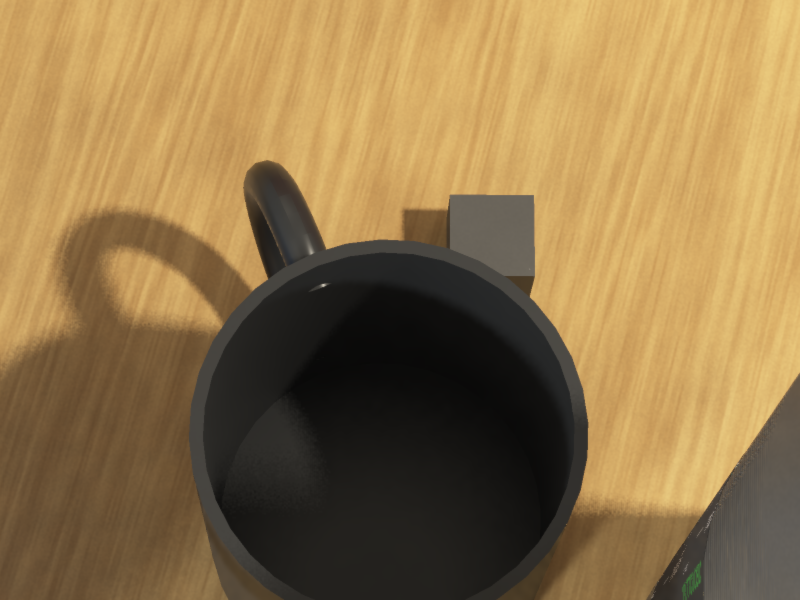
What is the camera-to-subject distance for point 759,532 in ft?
1.500

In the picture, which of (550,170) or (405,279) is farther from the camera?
(550,170)

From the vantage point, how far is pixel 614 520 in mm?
688

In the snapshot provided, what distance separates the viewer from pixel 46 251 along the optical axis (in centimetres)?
70.3

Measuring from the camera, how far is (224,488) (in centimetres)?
68.3

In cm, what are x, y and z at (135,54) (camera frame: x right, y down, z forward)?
(-7.0, -6.5, 71.8)

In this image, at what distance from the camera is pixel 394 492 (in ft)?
2.245

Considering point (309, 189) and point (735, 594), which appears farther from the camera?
point (309, 189)

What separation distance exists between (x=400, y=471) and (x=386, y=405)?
17mm

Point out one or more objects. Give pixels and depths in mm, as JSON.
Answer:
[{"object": "mug", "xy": [382, 421], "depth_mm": 689}]

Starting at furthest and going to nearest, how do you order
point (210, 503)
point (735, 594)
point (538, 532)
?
point (538, 532), point (210, 503), point (735, 594)

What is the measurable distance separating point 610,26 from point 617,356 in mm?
90

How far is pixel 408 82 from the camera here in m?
0.718

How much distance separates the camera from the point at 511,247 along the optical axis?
68.4cm

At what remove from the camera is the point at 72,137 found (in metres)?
0.711

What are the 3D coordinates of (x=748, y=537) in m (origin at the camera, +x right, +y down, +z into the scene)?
(0.060, 0.041, 0.470)

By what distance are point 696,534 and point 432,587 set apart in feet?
0.429

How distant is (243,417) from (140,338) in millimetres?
46
